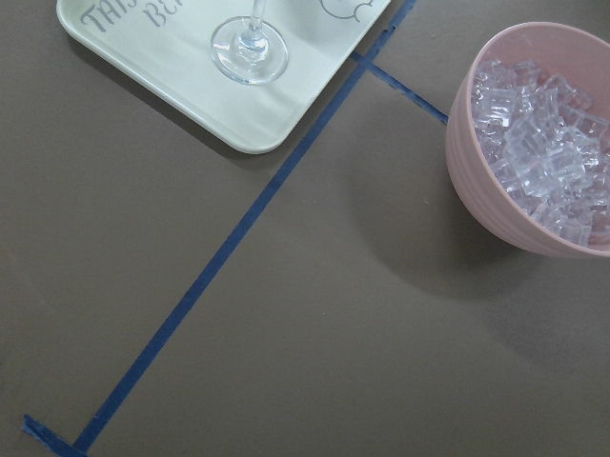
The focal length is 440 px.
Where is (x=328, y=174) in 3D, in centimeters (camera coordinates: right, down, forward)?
(2.0, -4.9, 38.5)

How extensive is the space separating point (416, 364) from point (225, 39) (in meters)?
0.325

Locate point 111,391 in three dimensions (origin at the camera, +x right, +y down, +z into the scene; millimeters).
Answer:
(-132, 110, 302)

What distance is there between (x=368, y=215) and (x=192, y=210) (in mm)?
148

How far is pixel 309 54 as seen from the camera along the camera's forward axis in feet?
1.359

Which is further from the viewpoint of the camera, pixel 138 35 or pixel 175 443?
pixel 138 35

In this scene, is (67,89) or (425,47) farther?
(425,47)

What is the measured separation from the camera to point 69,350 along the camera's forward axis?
0.996ft

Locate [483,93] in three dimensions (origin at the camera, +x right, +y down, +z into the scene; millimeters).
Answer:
(143, -110, 355)

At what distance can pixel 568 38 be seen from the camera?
370 mm

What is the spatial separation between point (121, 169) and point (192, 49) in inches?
5.01

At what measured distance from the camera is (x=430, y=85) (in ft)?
1.440

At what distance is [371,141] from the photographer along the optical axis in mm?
405

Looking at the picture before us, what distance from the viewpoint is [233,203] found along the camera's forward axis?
0.359 m

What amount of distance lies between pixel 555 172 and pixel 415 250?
12.9 centimetres

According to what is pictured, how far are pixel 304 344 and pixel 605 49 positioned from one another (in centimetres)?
35.2

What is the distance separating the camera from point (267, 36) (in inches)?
16.09

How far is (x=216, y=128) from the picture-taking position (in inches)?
14.50

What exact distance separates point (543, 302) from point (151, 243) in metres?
0.341

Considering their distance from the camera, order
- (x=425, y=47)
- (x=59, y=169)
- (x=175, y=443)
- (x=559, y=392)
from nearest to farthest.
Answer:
(x=175, y=443), (x=59, y=169), (x=559, y=392), (x=425, y=47)

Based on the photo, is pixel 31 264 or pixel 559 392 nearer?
pixel 31 264

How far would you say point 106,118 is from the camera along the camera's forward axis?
0.355 metres

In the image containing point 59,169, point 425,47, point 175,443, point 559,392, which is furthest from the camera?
point 425,47
